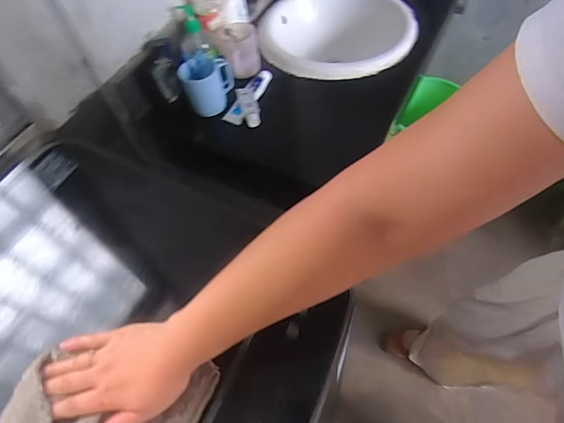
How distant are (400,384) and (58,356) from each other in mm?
1075

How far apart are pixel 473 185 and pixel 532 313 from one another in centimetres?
46.8

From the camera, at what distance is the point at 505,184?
25.6cm

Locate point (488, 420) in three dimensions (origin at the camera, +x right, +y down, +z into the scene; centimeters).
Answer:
(57.3, 57.7, 112.1)

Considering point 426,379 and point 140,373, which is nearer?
point 140,373

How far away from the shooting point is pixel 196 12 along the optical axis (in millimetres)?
936

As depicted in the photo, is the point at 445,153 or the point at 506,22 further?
the point at 506,22

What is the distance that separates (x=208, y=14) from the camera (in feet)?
3.12

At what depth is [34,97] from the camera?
2.353 ft

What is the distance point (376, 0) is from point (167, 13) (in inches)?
23.56

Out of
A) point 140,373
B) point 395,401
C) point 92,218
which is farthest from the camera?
point 395,401

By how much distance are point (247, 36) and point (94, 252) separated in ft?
2.72

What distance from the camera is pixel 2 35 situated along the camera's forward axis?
0.62 metres

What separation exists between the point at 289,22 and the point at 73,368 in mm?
1030

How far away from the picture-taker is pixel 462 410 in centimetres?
116.3

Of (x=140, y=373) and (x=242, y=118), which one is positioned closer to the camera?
(x=140, y=373)

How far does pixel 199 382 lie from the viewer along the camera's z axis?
41.5 cm

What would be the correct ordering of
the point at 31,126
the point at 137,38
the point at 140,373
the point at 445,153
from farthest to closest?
the point at 137,38 > the point at 31,126 > the point at 140,373 > the point at 445,153

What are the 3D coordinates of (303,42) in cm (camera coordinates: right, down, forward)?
(6.4, -49.7, 116.4)

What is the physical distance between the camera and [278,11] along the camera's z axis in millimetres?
1104

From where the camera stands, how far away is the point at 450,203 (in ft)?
0.88

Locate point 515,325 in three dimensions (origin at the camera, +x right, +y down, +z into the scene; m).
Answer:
(0.381, 0.185, 0.656)

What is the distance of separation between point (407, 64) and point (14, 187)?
0.96 meters
